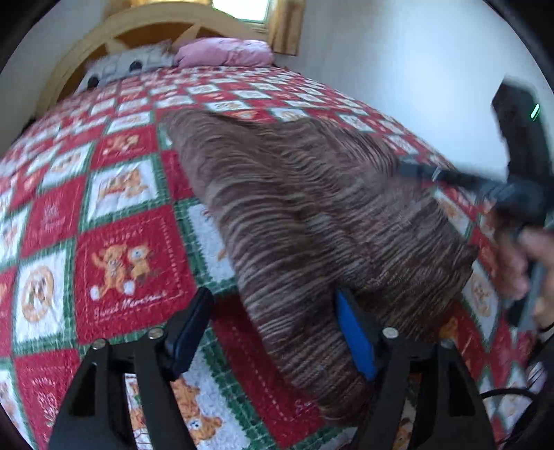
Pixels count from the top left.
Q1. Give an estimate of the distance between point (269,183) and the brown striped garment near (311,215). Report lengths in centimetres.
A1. 3.4 cm

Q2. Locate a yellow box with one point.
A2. Not in frame

